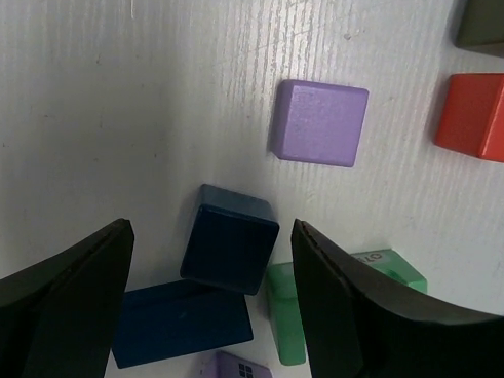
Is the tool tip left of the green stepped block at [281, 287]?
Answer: yes
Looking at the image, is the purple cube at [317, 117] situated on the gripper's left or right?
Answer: right
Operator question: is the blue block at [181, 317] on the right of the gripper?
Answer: no
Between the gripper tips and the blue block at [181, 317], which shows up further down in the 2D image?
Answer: the blue block at [181, 317]
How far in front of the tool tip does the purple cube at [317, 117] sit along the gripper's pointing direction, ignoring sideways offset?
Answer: 3.2 cm
